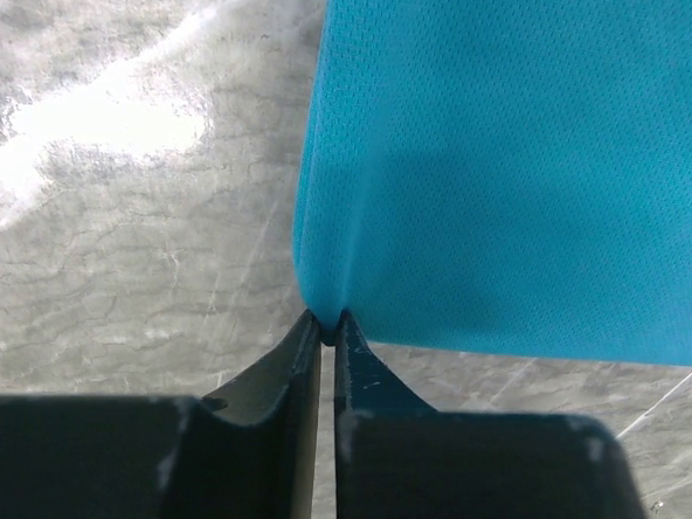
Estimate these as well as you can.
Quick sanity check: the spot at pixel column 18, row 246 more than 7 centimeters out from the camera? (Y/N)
Y
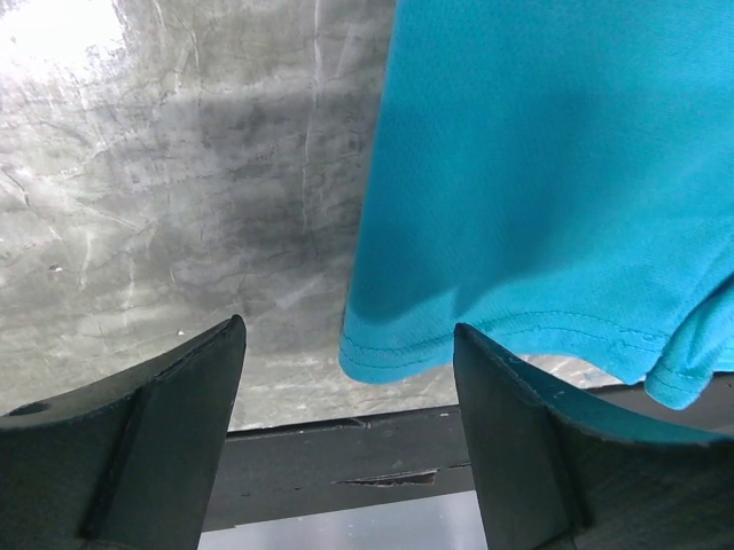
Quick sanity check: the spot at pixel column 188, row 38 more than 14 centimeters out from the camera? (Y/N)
N
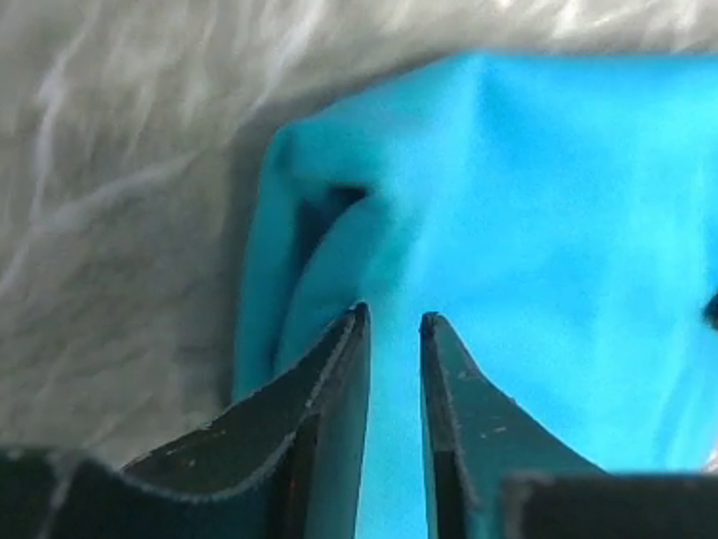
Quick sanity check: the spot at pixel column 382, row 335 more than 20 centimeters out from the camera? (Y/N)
N
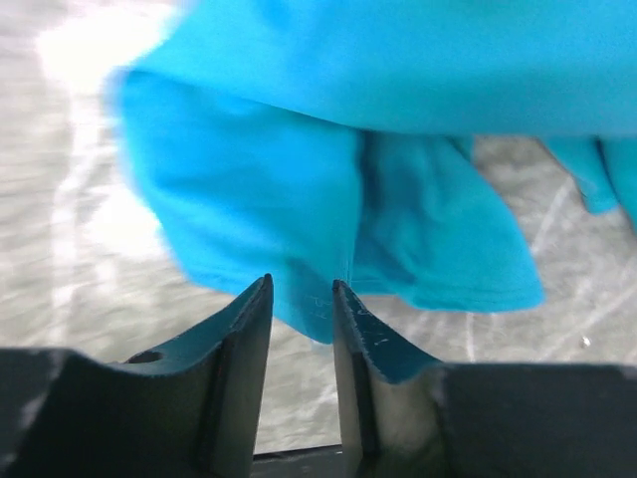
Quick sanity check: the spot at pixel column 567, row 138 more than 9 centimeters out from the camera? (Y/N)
Y
